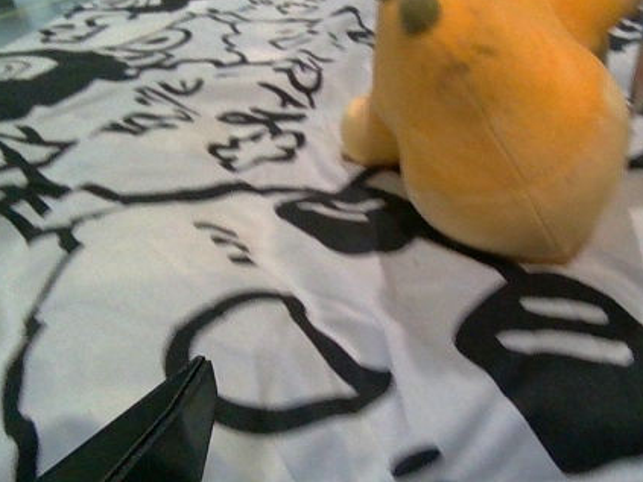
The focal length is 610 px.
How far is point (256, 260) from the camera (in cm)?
26.0
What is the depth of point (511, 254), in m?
0.253
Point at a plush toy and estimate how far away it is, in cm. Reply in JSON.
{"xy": [497, 110], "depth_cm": 22.0}
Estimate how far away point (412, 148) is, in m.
0.249
